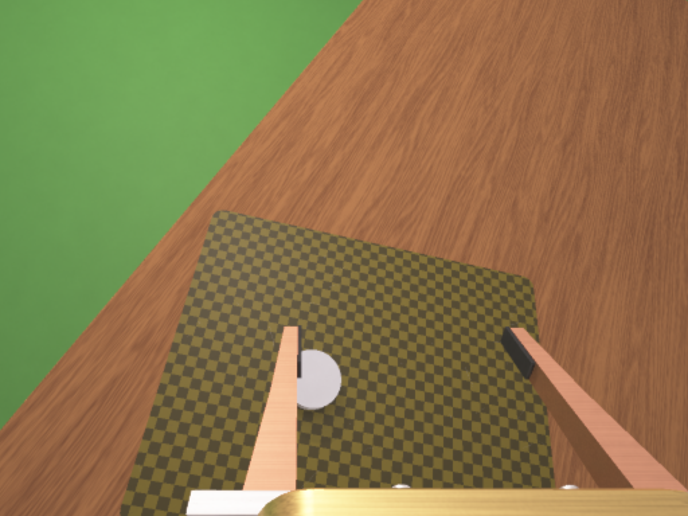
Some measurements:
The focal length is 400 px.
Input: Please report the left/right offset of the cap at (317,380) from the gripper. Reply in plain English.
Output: 0.8 inches left to line up with the cap at (317,380).
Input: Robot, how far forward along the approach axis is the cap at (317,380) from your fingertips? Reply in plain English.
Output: I'd say 7.0 inches.
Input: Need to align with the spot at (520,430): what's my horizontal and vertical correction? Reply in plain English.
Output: 7.7 inches right and 10.3 inches down in the gripper frame.
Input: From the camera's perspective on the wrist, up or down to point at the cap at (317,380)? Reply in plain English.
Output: Move down in the image.
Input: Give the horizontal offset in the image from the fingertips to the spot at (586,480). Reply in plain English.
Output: 10.2 inches right to line up with the spot at (586,480).
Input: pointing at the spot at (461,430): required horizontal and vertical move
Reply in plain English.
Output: Slide 5.1 inches right and 10.0 inches down.
